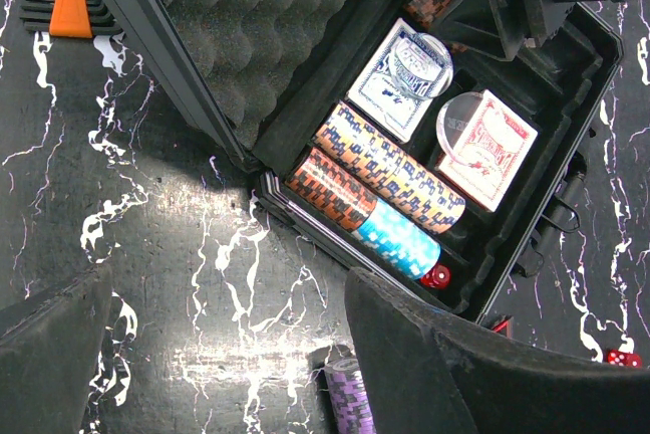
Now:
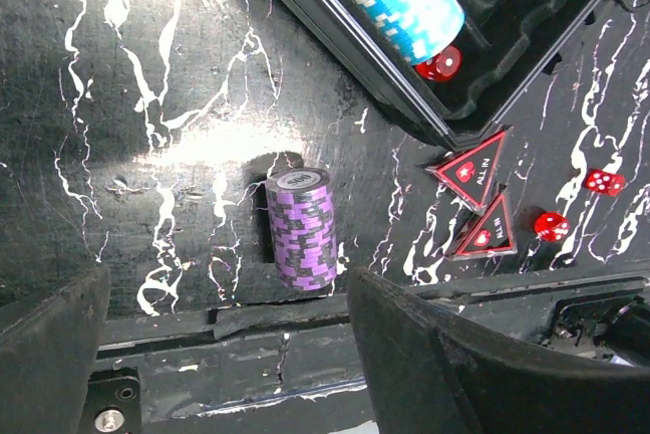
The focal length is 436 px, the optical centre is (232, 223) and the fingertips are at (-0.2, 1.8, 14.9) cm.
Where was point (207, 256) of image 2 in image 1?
[284, 431]
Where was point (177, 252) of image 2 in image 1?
[261, 427]
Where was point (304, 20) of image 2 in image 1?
[336, 257]
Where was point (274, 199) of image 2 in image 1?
[332, 379]
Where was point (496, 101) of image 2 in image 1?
[482, 299]
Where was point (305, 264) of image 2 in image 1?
[363, 432]
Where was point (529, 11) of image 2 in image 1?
[488, 239]
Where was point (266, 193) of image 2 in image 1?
[325, 376]
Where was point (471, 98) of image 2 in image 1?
[464, 298]
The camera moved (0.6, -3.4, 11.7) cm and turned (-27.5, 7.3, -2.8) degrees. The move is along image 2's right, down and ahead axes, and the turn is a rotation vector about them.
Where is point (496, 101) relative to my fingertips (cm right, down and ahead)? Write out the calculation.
Same point in image 1: (482, 299)
Lens distortion: small
Corrected for the turn = (482, 299) rotated by (27.5, -7.3, 2.8) degrees = (419, 97)
Disparity in x = 419 − 496 = -77 px
Pixels from centre = 419 − 232 = 187 px
Depth = (focal length × move right − pixels from centre × move ahead) ÷ disparity = (436 × 0.6 − 187 × 11.7) ÷ (-77) = (261.6 − 2187.9) ÷ (-77) = -1926.3 ÷ (-77) = 25.0 cm
Right of the camera ≈ 15.3 cm
Down from the camera ≈ -7.1 cm
Offset = (right, down, depth) − fingertips = (15.3, -7.1, 25.0) − (-0.2, 1.8, 14.9) = (15.5, -8.9, 10.1) cm
Is that point where the fingertips would close? no
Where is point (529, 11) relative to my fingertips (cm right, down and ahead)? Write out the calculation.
Same point in image 1: (488, 239)
Lens distortion: small
Corrected for the turn = (488, 239) rotated by (27.5, -7.3, 2.8) degrees = (442, 35)
Disparity in x = 442 − 529 = -87 px
Pixels from centre = 442 − 232 = 210 px
Depth = (focal length × move right − pixels from centre × move ahead) ÷ disparity = (436 × 0.6 − 210 × 11.7) ÷ (-87) = (261.6 − 2457) ÷ (-87) = -2195.4 ÷ (-87) = 25.2 cm
Right of the camera ≈ 17.4 cm
Down from the camera ≈ -12.5 cm
Offset = (right, down, depth) − fingertips = (17.4, -12.5, 25.2) − (-0.2, 1.8, 14.9) = (17.6, -14.3, 10.3) cm
Is that point where the fingertips would close? no
